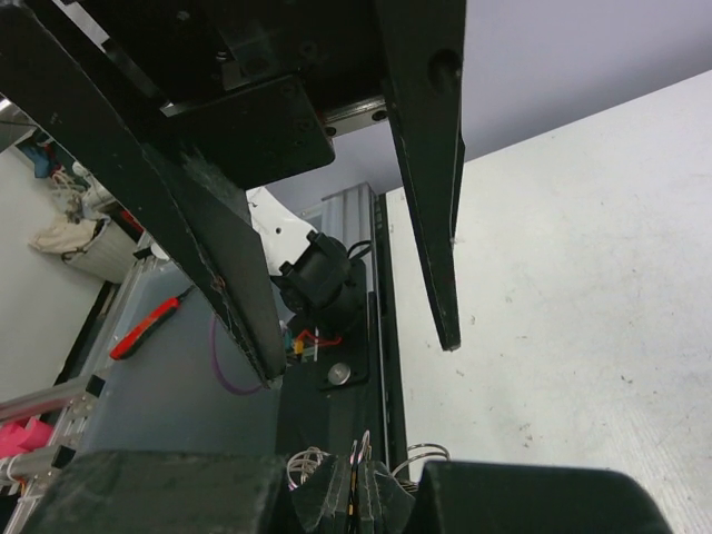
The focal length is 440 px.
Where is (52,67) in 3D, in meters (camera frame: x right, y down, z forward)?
(-0.066, -0.043, 0.095)

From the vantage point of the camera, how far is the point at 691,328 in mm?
392

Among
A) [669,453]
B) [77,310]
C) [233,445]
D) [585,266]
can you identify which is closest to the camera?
[669,453]

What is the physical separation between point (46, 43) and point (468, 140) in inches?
27.57

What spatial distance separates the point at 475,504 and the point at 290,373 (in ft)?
1.810

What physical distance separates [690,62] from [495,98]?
0.279 meters

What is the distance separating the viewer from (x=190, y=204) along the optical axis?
117 millimetres

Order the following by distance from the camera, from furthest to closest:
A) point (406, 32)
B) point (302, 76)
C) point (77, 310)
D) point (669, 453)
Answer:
point (77, 310) → point (669, 453) → point (302, 76) → point (406, 32)

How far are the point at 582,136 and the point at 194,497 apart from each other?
27.68 inches

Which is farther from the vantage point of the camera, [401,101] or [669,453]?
[669,453]

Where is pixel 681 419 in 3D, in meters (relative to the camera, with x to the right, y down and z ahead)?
(0.266, 0.125, 0.352)

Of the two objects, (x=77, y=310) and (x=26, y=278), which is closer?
(x=26, y=278)

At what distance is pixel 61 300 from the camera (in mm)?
2453

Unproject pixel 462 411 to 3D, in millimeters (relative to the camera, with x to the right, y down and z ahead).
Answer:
(109, 147, 440)

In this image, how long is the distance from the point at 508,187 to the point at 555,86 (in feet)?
0.621

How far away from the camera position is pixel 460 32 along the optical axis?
3.66 inches

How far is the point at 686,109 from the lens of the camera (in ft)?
1.861

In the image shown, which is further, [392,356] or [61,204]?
[61,204]

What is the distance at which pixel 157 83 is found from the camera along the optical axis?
123 mm

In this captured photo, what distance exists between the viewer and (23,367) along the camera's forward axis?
2193mm

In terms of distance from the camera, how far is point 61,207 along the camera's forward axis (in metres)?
2.574

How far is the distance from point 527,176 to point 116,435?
2.329 feet

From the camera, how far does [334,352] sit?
1.821ft
